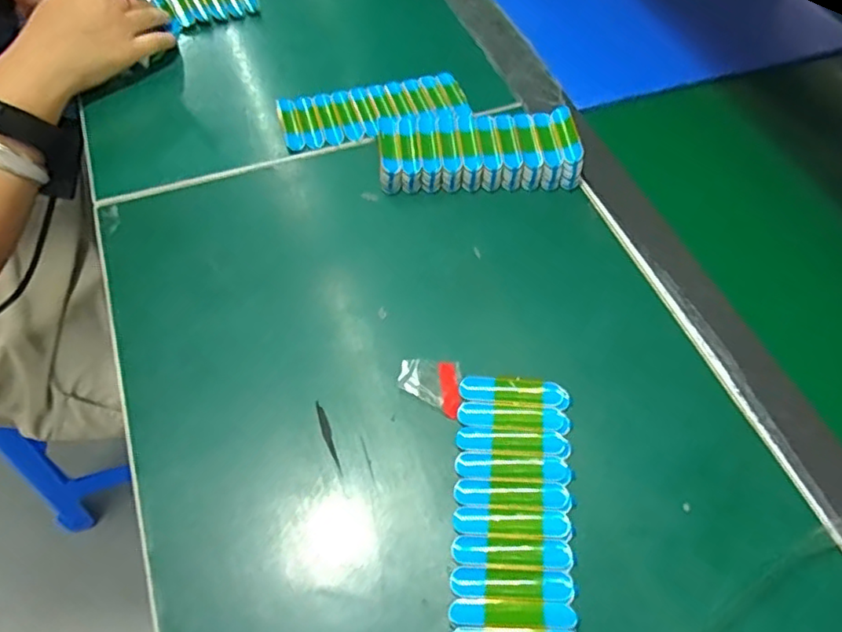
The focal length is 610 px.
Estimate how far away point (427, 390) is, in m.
0.369
